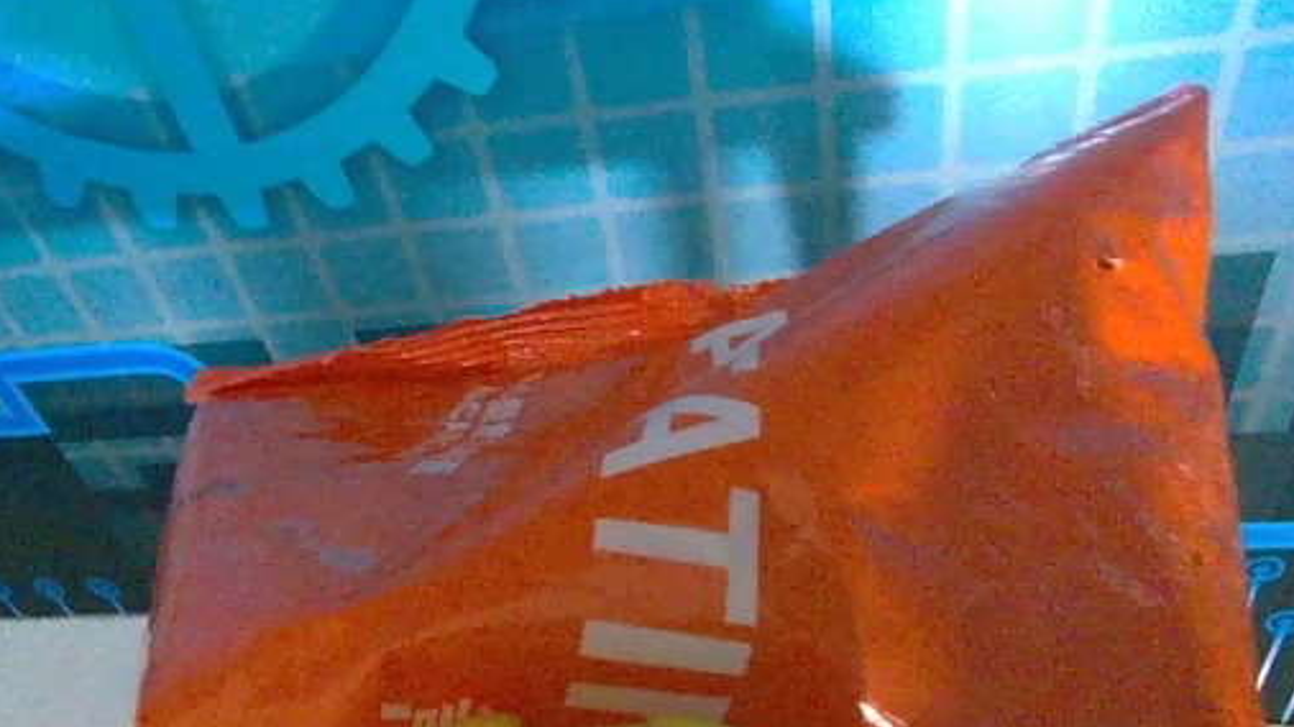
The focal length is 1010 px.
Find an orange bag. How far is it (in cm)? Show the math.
Location: (886, 510)
Endpoints: (151, 659), (1236, 542)
Apparent size = sqrt((1236 - 151)^2 + (659 - 542)^2) = 1091 px
Physical size: about 12.0 cm
Distance from the camera = focal length * physical size / apparent size = 1010 * 12.0 / 1091 = 11.1 cm
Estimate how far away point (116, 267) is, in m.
0.391
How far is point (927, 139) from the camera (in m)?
0.310
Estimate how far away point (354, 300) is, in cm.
38.8
